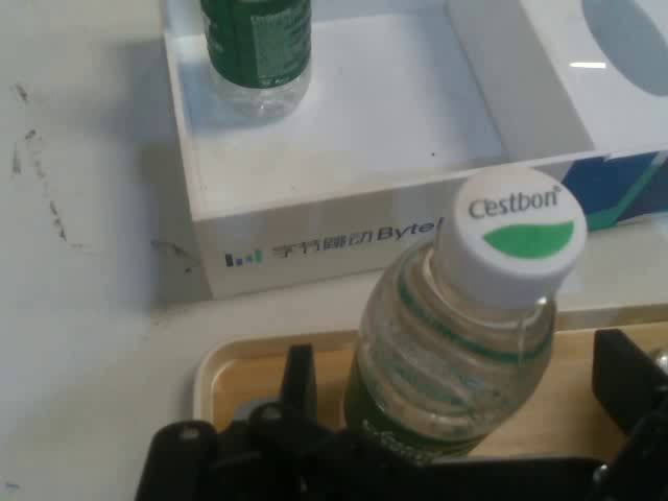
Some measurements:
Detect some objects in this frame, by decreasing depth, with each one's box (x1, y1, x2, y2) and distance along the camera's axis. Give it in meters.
- white box: [165, 0, 668, 297]; 0.409 m
- plastic water bottle: [201, 0, 311, 118]; 0.336 m
- wooden tray: [194, 323, 668, 460]; 0.314 m
- plastic water bottle: [343, 168, 587, 464]; 0.160 m

